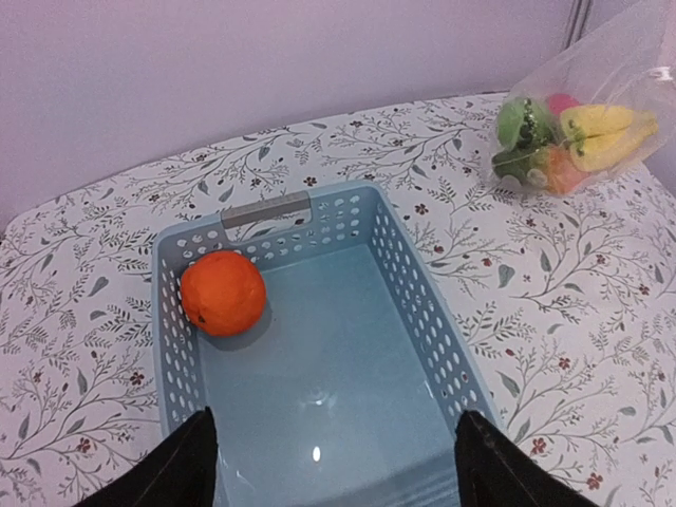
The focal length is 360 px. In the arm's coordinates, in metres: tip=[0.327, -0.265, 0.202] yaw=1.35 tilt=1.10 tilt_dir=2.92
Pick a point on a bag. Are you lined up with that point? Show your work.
Bag: pixel (595, 111)
Going straight down, the gripper lands at: (335, 466)
Offset right in the picture ≈ 0.263 m
Offset up in the picture ≈ 0.266 m
Picture right, in the arm's axes = (cos(yaw), sin(yaw)) = (cos(1.35), sin(1.35)) = (0.219, 0.976)
Picture up, in the arm's axes = (-sin(yaw), cos(yaw)) = (-0.976, 0.219)
Move = offset right × picture right + offset up × picture up = 0.263 × (0.219, 0.976) + 0.266 × (-0.976, 0.219) = (-0.202, 0.315) m
Target = tip + move = (0.327, -0.265) + (-0.202, 0.315) = (0.125, 0.050) m
Distance to move = √((-0.202)² + 0.315²) = 0.374 m
Lined up (within 0.02 m)? 0.374 ≥ 0.02, so no
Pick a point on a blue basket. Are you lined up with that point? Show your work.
Blue basket: pixel (336, 400)
Going straight down, the gripper lands at: (335, 466)
Offset right in the picture ≈ 0.001 m
Offset up in the picture ≈ 0.057 m
Picture right, in the arm's axes = (cos(yaw), sin(yaw)) = (cos(1.35), sin(1.35)) = (0.219, 0.976)
Picture up, in the arm's axes = (-sin(yaw), cos(yaw)) = (-0.976, 0.219)
Move = offset right × picture right + offset up × picture up = 0.001 × (0.219, 0.976) + 0.057 × (-0.976, 0.219) = (-0.055, 0.013) m
Target = tip + move = (0.327, -0.265) + (-0.055, 0.013) = (0.272, -0.252) m
Distance to move = √((-0.055)² + 0.013²) = 0.057 m
Lined up (within 0.02 m)? 0.057 ≥ 0.02, so no
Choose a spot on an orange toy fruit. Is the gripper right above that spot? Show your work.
Orange toy fruit: pixel (222, 285)
Going straight down, the gripper lands at: (335, 466)
Offset right in the picture ≈ -0.092 m
Offset up in the picture ≈ 0.131 m
Picture right, in the arm's axes = (cos(yaw), sin(yaw)) = (cos(1.35), sin(1.35)) = (0.219, 0.976)
Picture up, in the arm's axes = (-sin(yaw), cos(yaw)) = (-0.976, 0.219)
Move = offset right × picture right + offset up × picture up = -0.092 × (0.219, 0.976) + 0.131 × (-0.976, 0.219) = (-0.148, -0.061) m
Target = tip + move = (0.327, -0.265) + (-0.148, -0.061) = (0.179, -0.326) m
Distance to move = √((-0.148)² + (-0.061)²) = 0.160 m
Lined up (within 0.02 m)? 0.160 ≥ 0.02, so no
